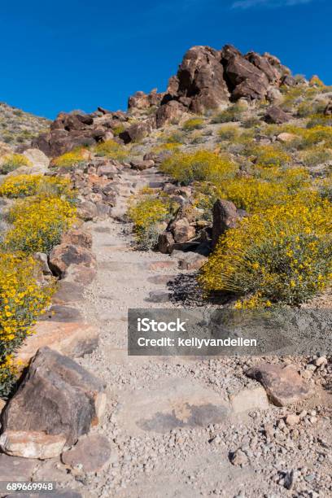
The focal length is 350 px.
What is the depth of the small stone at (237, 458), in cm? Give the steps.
Edges: (228, 457), (248, 457)
Real size ≈ 17.1 cm
Apparent size = 248 − 228 = 20 px
Depth = focal length × real size ÷ apparent size = 350 × 17.1 ÷ 20 = 299.3 cm
